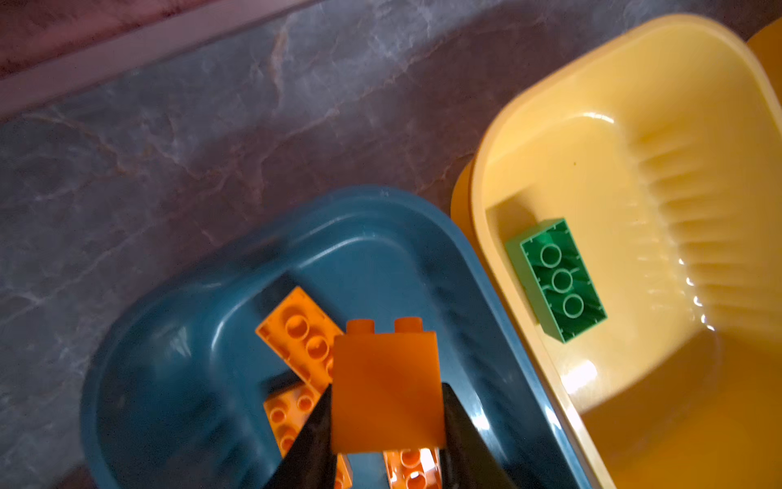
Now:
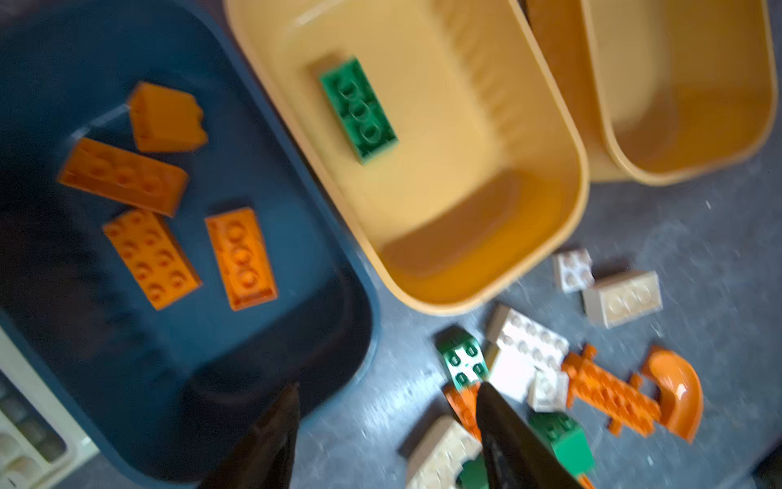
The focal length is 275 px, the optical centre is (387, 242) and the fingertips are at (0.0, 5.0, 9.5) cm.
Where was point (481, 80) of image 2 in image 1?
[693, 233]
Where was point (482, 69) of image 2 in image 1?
[701, 222]
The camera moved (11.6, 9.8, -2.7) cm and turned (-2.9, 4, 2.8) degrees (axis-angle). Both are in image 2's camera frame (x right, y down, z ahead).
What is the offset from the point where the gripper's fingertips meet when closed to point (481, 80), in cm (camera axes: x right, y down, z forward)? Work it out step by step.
Match in image 1: (693, 233)
Lens distortion: small
Without the rotation = (693, 233) rotated by (2.9, -4, -2.8) degrees = (653, 207)
Shift in x = 653 - 481 = 172 px
Pixels from centre = 653 - 387 = 266 px
Depth = (focal length * move right - pixels from centre * move ahead) / shift = (275 * 11.6 - 266 * (-2.7)) / 172 = (3190 - (-718.2)) / 172 = 3908.2 / 172 = 22.7 cm
Right of the camera: about 7.8 cm
Down from the camera: about -12.5 cm
Offset = (right, down, depth) - fingertips = (7.8, -12.5, 22.7) - (0.0, 5.0, 9.5) = (7.8, -17.5, 13.2) cm
Between the fingers? no
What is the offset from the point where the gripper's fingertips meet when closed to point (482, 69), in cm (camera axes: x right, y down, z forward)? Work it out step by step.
Match in image 1: (701, 222)
Lens distortion: small
Without the rotation = (701, 222) rotated by (2.9, -4, -2.8) degrees = (660, 196)
Shift in x = 660 - 482 = 178 px
Pixels from centre = 660 - 387 = 273 px
Depth = (focal length * move right - pixels from centre * move ahead) / shift = (275 * 11.6 - 273 * (-2.7)) / 178 = (3190 - (-737.1)) / 178 = 3927.1 / 178 = 22.1 cm
Right of the camera: about 7.7 cm
Down from the camera: about -13.1 cm
Offset = (right, down, depth) - fingertips = (7.7, -13.1, 22.1) - (0.0, 5.0, 9.5) = (7.7, -18.1, 12.6) cm
Between the fingers? no
